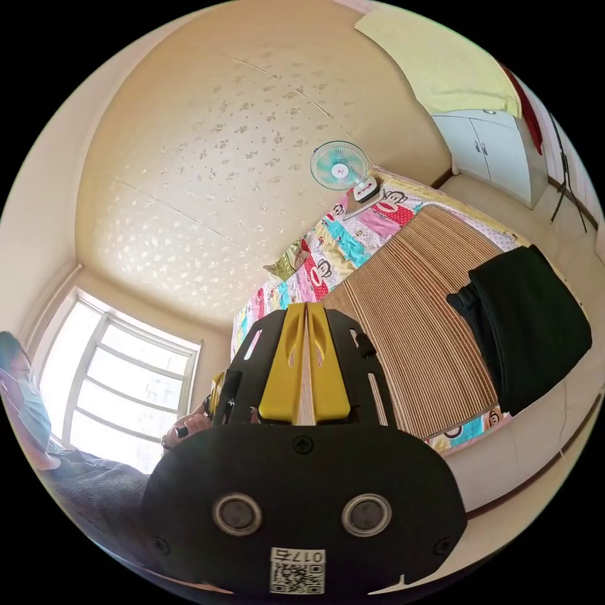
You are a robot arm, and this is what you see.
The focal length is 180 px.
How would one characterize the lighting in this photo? Bright, with an overexposed window
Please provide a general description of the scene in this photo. A gripper with yellow fingers is held over a bed in a bedroom, where a striped mat and a dark folded fabric item lie on a colorful sheet. A small fan stands at the far end of the bed, near a wall with a decorative pattern. A person wearing a face mask is partly visible at the left, beside a bright window.
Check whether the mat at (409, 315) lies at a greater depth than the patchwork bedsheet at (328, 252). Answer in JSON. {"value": false}
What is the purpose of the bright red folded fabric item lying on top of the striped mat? The folded fabric item on the striped mat is black or very dark, not bright red.
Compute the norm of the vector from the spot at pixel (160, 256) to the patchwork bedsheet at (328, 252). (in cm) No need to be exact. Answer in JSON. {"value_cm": 212}
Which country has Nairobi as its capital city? Kenya
